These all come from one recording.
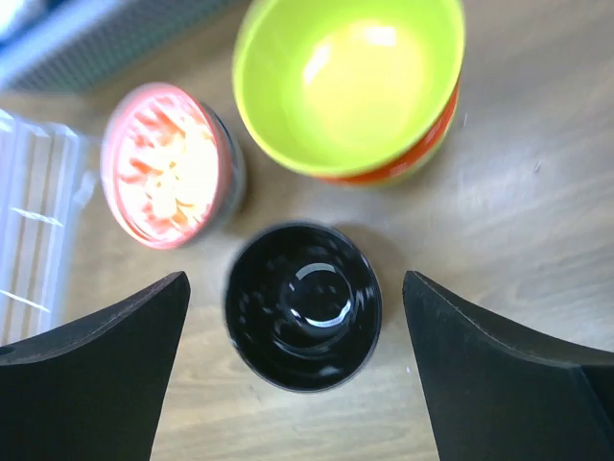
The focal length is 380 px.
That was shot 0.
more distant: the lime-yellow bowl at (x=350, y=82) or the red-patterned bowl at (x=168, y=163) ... the red-patterned bowl
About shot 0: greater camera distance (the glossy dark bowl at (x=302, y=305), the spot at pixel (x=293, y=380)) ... the glossy dark bowl at (x=302, y=305)
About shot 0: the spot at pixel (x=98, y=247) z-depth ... 39.3 centimetres
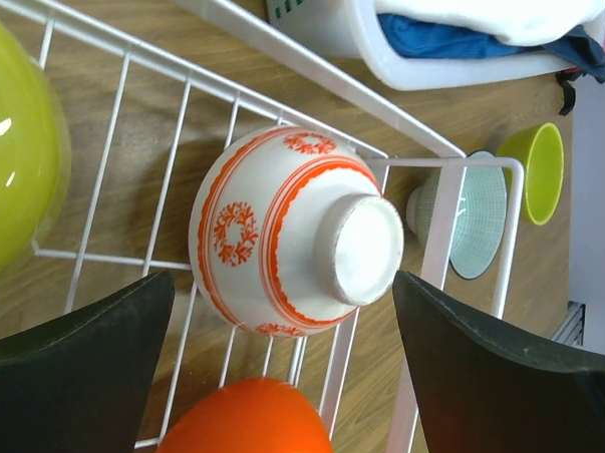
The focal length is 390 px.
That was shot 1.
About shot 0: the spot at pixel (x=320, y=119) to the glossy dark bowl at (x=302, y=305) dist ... 14.1 centimetres
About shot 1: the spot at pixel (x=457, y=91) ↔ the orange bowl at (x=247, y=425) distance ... 36.9 centimetres
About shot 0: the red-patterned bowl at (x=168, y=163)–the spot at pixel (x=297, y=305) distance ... 16.1 centimetres
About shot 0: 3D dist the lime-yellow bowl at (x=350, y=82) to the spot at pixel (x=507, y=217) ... 14.0 centimetres
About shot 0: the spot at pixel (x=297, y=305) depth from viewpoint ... 29.2 centimetres
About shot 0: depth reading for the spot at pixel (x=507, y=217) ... 25.6 centimetres
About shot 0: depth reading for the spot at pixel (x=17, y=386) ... 6.3 centimetres
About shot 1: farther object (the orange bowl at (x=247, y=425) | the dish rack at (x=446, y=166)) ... the dish rack
